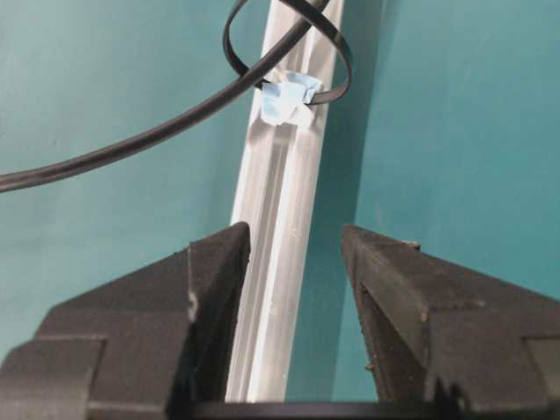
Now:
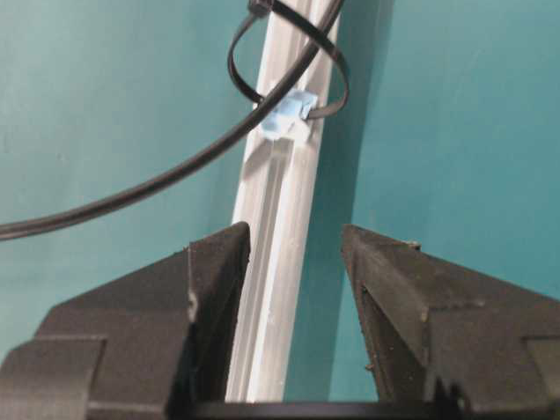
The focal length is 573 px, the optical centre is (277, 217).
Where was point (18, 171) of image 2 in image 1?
[12, 157]
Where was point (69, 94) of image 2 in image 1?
[64, 79]
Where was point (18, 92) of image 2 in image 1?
[12, 77]
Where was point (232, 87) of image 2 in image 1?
[233, 73]
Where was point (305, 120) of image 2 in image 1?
[308, 104]
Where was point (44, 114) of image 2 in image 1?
[39, 98]
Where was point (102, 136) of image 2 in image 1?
[99, 121]
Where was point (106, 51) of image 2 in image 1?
[103, 35]
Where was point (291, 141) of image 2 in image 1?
[294, 126]
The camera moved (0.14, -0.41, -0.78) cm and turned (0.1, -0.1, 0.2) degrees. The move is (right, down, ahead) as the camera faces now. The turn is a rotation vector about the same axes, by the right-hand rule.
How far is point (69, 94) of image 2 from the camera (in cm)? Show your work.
Match in image 1: (64, 79)
Lens distortion: small
Corrected for the turn = (64, 79) rotated by (-0.1, 0.1, -0.2) degrees = (65, 81)
Shift in y = 81 - 94 = -13 px
Pixels from centre = 81 - 217 = -136 px
Depth = (focal length × move down - pixels from centre × move ahead) / shift = (573 × (-0.41) - (-136) × (-0.78)) / (-13) = (-234.93 - 106.08) / (-13) = -341.01 / (-13) = 26.2 cm
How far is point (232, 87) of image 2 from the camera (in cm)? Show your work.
Match in image 1: (233, 73)
Lens distortion: small
Corrected for the turn = (233, 73) rotated by (-0.1, 0.1, -0.2) degrees = (234, 74)
Shift in y = 74 - 87 = -13 px
Pixels from centre = 74 - 217 = -143 px
Depth = (focal length × move down - pixels from centre × move ahead) / shift = (573 × (-0.41) - (-143) × (-0.78)) / (-13) = (-234.93 - 111.54) / (-13) = -346.47 / (-13) = 26.7 cm
